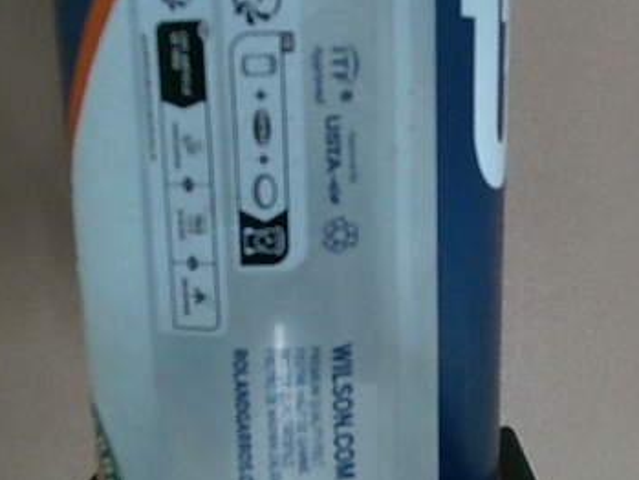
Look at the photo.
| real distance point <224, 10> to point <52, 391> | 15cm |
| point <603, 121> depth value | 19cm |
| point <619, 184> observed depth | 19cm |
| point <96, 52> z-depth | 10cm |
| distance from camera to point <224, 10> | 9cm |
